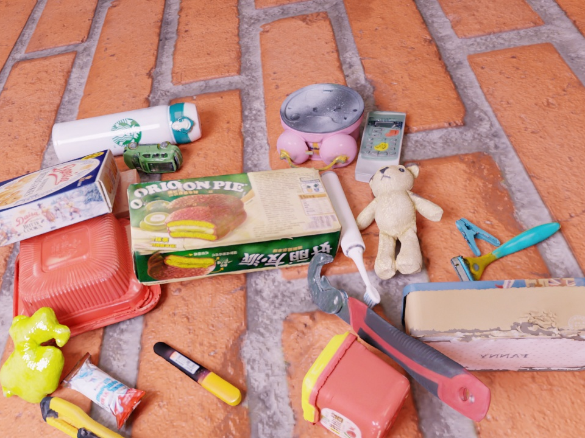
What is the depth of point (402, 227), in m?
0.621
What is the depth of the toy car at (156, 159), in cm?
82.9
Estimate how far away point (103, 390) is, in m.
0.582
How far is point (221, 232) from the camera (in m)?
0.638
